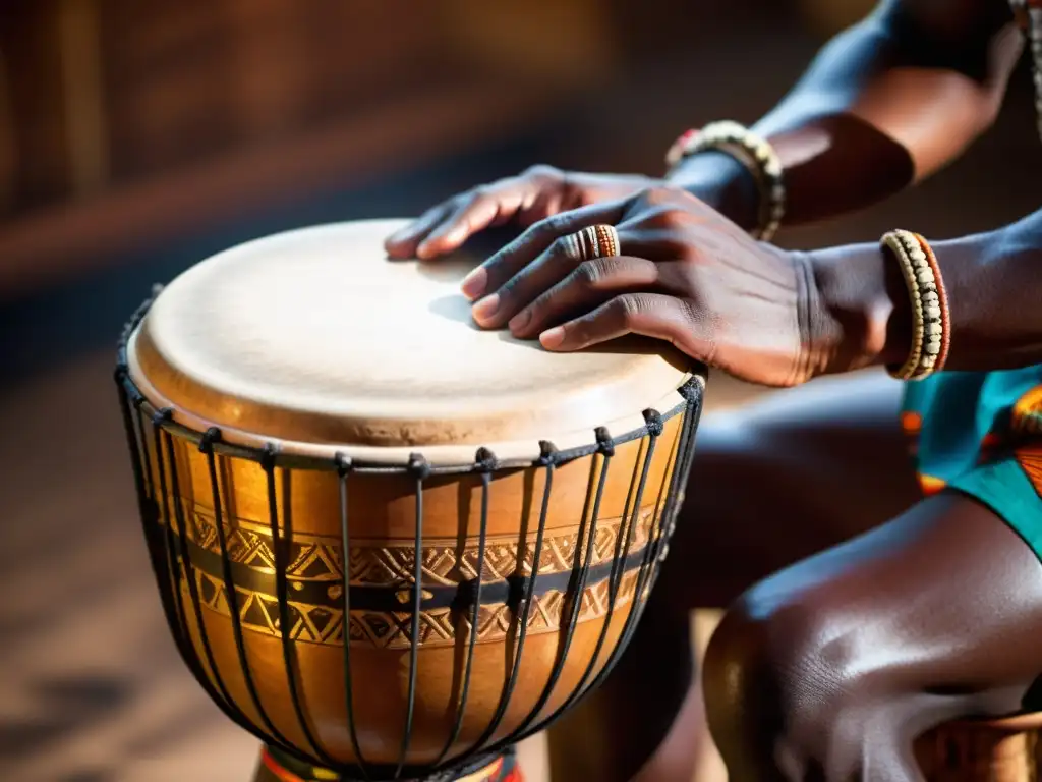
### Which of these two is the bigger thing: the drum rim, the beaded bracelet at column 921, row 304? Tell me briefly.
It'd be the drum rim.

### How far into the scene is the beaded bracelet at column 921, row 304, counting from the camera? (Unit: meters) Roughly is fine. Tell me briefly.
Roughly 1.09 meters.

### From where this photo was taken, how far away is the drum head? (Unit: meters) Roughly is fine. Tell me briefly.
Looks like 1.05 meters.

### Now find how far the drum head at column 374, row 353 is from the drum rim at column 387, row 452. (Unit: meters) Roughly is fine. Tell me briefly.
It's about 0.08 meters.

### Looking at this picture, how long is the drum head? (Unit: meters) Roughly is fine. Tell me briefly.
0.29 meters.

